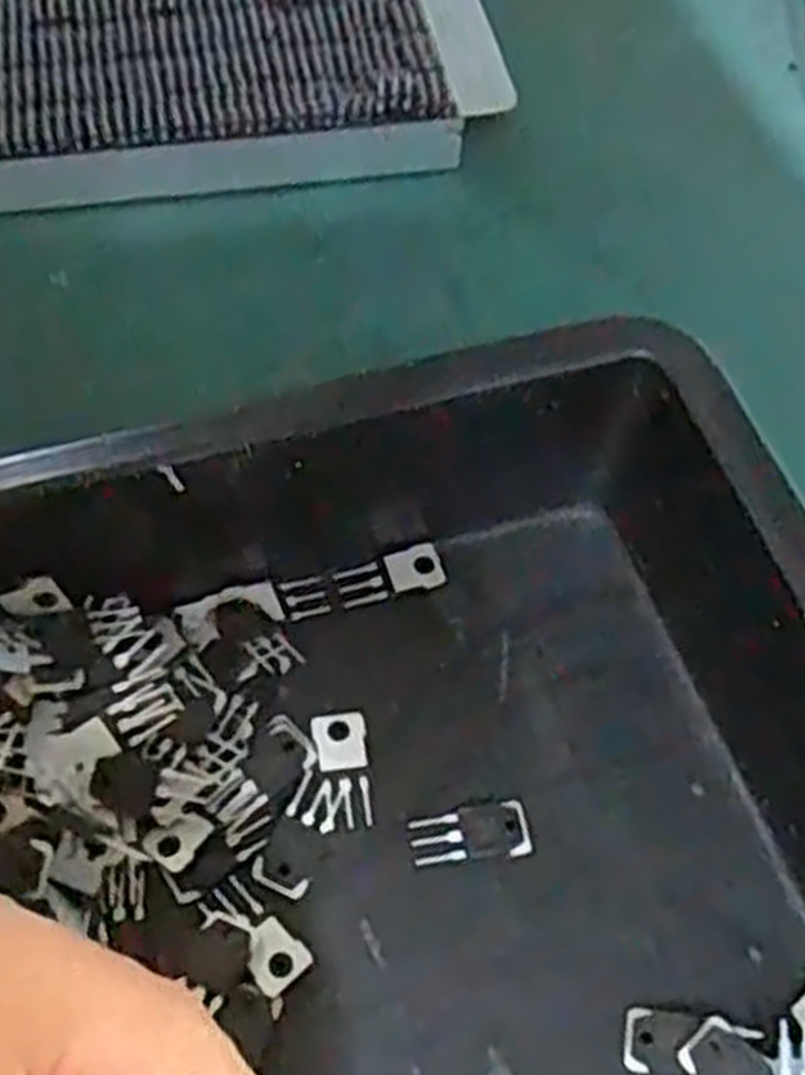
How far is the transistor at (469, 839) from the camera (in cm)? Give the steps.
Edge pixels: (406, 839), (530, 827)
Real size: about 3.5 cm
Size in pixels = sqrt((530 - 406)^2 + (839 - 827)^2) = 125 px
Focal length: about 1160 px
Distance from the camera = focal length * real size / size in pixels = 1160 * 3.5 / 125 = 32.5 cm
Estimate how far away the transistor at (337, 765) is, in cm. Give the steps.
Edge pixels: (336, 713), (348, 832)
Real size: about 3.5 cm
Size in pixels = sqrt((348 - 336)^2 + (832 - 713)^2) = 120 px
Distance from the camera = focal length * real size / size in pixels = 1160 * 3.5 / 120 = 33.8 cm
